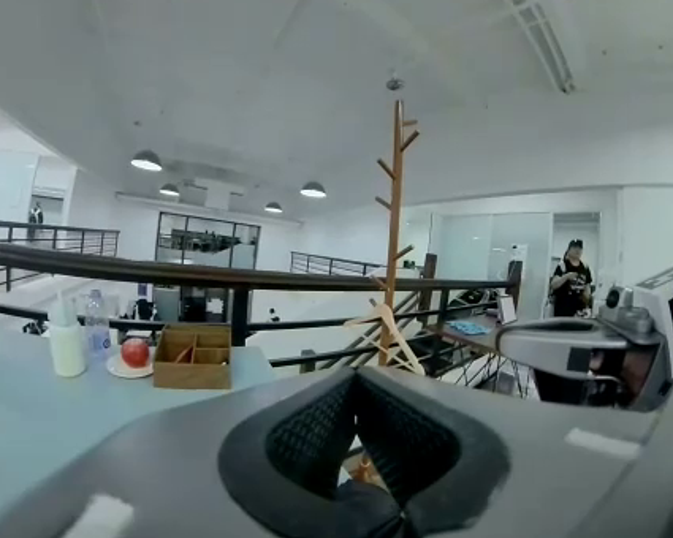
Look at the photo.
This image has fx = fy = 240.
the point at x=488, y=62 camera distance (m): 1.9
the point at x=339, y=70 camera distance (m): 2.7
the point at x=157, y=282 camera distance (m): 0.8
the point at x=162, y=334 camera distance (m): 0.6
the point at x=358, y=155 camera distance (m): 4.8
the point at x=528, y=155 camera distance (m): 2.4
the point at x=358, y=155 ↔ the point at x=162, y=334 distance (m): 5.1
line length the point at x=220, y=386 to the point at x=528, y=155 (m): 3.9
